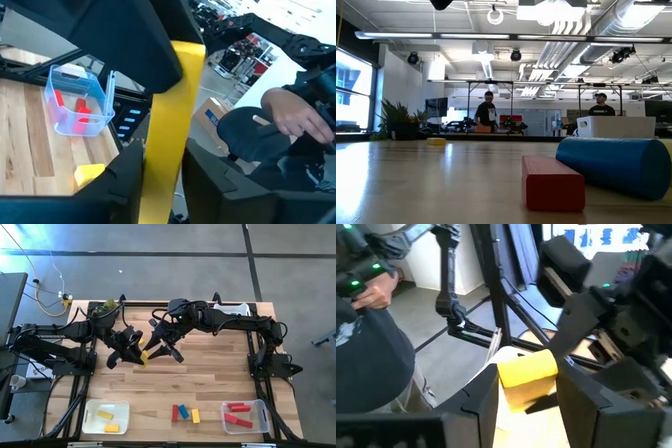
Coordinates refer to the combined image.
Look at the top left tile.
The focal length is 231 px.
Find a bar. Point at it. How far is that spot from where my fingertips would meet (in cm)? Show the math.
Where the fingertips would meet: pixel (162, 152), depth ≈ 11.0 cm
Bar: pixel (173, 117), depth ≈ 8.7 cm
Forward = object depth − fingertip depth = 8.7 − 11.0 = -2.3 cm
Right of the fingertips ≈ 0.3 cm
Down from the fingertips ≈ -1.7 cm
Distance = √(forward² + right² + down²) = √((-2.3)² + 0.3² + (-1.7)²) = 2.9 cm
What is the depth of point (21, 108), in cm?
55.1
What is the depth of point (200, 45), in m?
0.08
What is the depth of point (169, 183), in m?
0.10
